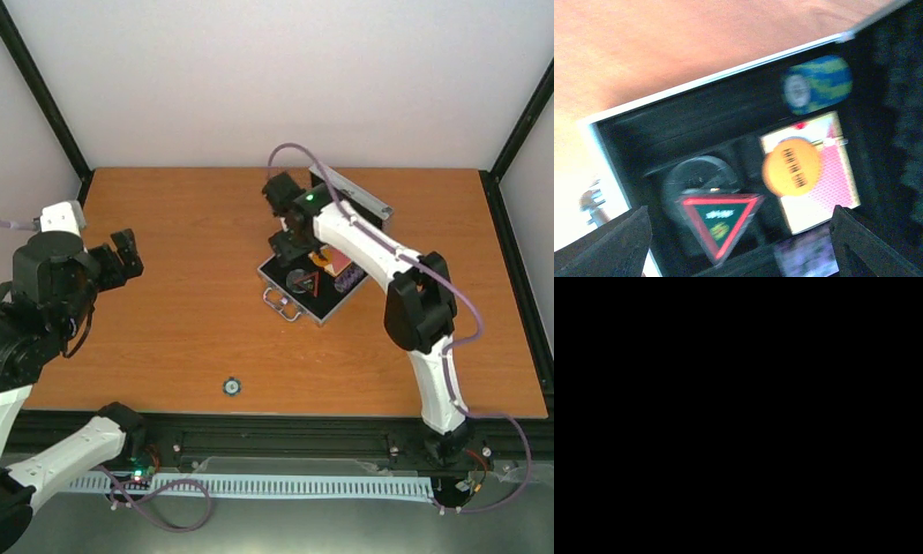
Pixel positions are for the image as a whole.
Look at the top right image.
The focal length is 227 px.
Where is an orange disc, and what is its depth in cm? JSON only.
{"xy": [791, 167], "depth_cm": 18.7}
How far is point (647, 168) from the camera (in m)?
0.177
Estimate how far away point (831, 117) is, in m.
0.193
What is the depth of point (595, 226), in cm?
18.5
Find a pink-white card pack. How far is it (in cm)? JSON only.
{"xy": [830, 184], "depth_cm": 19.9}
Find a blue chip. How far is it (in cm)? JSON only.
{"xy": [816, 83], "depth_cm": 17.2}
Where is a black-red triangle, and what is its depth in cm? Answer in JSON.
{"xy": [718, 222], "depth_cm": 19.0}
